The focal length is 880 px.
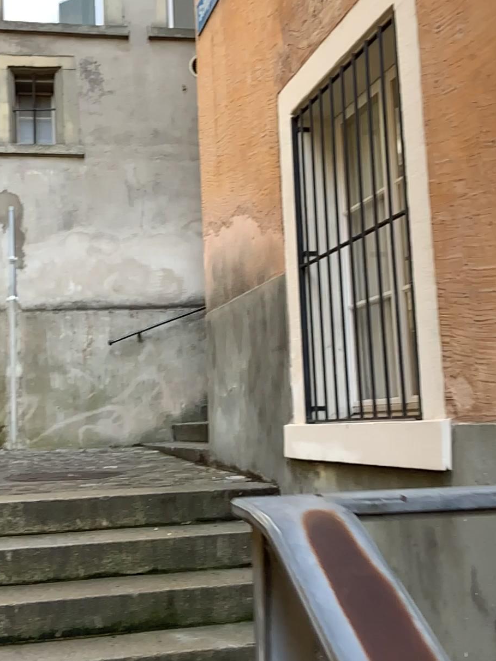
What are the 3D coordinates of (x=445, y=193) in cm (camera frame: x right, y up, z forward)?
(60, 42, 272)

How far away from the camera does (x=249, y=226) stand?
472cm

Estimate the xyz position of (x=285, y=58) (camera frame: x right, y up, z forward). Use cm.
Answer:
(17, 124, 401)

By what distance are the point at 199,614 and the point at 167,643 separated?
274mm

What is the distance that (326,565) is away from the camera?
0.46 m

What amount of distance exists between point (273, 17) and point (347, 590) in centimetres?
403

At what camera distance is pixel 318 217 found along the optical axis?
4108 mm

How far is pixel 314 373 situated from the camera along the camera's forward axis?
3916 mm

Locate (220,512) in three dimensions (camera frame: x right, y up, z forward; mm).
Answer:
(-132, -858, 4138)

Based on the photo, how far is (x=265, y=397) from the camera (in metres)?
4.32

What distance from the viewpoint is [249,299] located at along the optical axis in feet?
15.3

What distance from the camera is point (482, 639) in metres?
2.55

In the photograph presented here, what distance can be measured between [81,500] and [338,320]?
1426 millimetres

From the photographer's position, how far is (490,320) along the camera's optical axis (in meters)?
2.49

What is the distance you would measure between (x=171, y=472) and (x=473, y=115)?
248cm

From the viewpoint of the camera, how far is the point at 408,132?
2.97 metres

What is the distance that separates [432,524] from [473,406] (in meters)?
0.52
